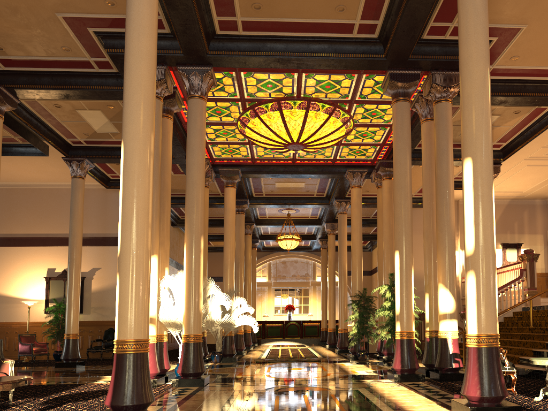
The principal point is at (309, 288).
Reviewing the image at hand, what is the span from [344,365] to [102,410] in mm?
7109

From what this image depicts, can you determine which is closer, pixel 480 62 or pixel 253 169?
pixel 480 62

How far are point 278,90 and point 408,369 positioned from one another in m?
6.57

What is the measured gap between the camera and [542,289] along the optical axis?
19.7m

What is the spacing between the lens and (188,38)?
7.84 meters

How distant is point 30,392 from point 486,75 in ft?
27.2

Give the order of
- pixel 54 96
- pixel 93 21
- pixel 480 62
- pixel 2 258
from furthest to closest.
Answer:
pixel 2 258 > pixel 54 96 > pixel 93 21 > pixel 480 62

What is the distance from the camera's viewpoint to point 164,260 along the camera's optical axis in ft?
30.6

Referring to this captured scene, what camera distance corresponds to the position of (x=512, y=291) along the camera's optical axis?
15102 millimetres

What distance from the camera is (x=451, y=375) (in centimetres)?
847

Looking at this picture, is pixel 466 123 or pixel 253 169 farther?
pixel 253 169

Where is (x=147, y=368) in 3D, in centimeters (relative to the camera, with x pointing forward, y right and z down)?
(508, -177, 88)

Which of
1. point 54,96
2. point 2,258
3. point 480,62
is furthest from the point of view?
point 2,258

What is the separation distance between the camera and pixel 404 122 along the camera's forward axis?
29.3 ft

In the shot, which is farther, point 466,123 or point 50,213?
point 50,213

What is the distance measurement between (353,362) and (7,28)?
10667 millimetres

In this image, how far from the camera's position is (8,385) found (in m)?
4.76

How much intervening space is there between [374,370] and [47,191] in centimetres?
1365

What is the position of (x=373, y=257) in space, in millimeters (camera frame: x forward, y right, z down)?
(30069, 4055, -1986)

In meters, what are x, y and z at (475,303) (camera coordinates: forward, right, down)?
(5.27, 1.87, 0.17)

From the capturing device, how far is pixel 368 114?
11.4 meters

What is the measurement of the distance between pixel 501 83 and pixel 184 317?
8.11 metres

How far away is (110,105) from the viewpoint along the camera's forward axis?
10.8 m
